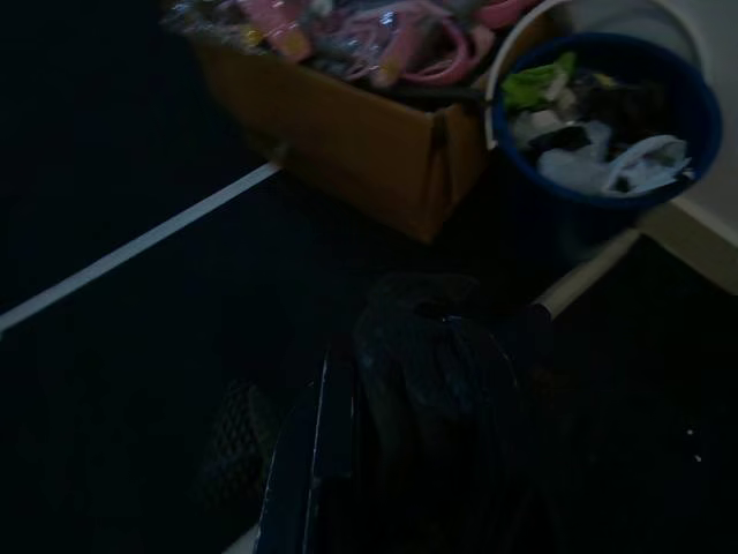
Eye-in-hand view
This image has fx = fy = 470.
Prompt: From this vantage point, how far off is the point at (336, 410)?
Response: 7.1 cm

Prompt: How much distance lies between the point at (566, 304) and the point at (446, 100), point to point?
Response: 39.5 cm

Prompt: How far back from the lens is the point at (527, 166)?
Response: 61.0 cm

Prompt: Let me know the depth of the point at (446, 100).
Response: 63.7 cm

Prompt: Between the point at (634, 154) and the point at (483, 69), which is at greater depth?
Response: The point at (483, 69)

